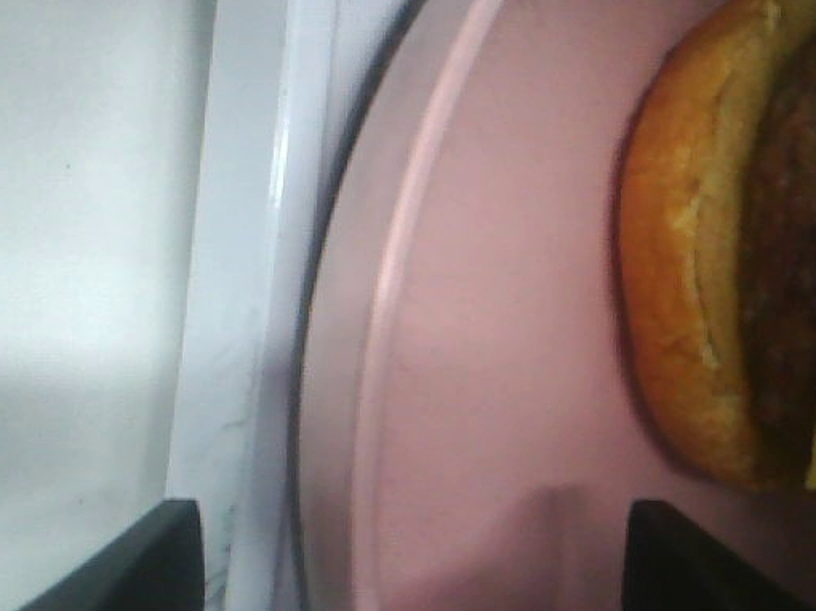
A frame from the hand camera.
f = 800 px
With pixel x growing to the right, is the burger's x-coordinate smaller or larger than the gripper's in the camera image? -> larger
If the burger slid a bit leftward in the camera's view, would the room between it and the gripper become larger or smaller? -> smaller
